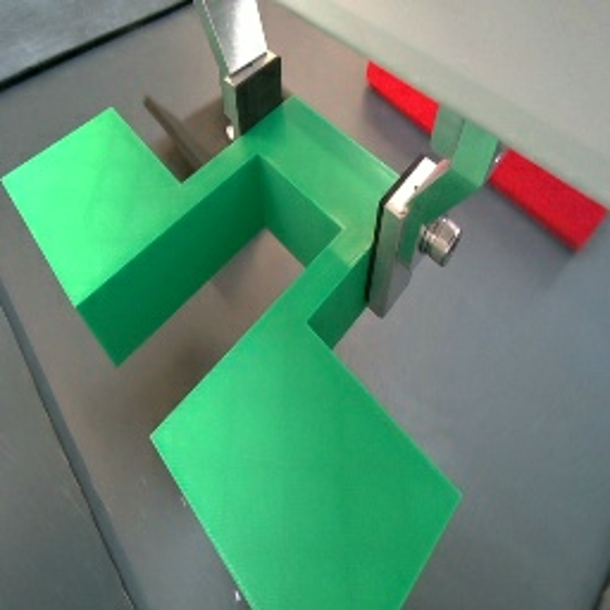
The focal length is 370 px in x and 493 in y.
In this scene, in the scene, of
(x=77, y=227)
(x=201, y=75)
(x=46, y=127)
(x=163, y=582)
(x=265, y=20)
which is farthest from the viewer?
(x=265, y=20)

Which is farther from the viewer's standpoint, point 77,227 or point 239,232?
point 239,232

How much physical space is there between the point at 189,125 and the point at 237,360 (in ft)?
0.918

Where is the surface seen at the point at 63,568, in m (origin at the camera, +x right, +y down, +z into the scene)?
(-0.114, 0.096, 0.179)

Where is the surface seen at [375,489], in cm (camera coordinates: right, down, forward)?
(2.0, 3.5, 9.4)

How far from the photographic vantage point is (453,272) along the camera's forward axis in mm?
289

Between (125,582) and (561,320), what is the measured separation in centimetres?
31.4

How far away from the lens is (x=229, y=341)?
255 millimetres

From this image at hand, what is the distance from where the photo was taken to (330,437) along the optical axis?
0.327 feet

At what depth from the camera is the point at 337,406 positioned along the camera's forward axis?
0.103 m

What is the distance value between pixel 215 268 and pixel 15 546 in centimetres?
14.0

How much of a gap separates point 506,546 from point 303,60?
37.9cm

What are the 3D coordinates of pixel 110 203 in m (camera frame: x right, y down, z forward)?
(-0.071, -0.029, 0.141)

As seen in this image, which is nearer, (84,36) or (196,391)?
(196,391)

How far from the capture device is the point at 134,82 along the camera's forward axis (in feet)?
1.239

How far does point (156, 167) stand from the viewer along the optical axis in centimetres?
14.9

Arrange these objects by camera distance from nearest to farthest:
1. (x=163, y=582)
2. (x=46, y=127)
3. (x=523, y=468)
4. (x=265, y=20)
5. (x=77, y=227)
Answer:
(x=77, y=227) < (x=163, y=582) < (x=523, y=468) < (x=46, y=127) < (x=265, y=20)

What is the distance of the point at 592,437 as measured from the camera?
0.237 metres

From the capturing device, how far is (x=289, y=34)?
1.406ft

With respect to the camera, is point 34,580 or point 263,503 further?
point 34,580

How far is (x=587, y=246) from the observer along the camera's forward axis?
306 mm

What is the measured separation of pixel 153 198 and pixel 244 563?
0.102m

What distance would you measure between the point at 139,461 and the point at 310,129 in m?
0.172
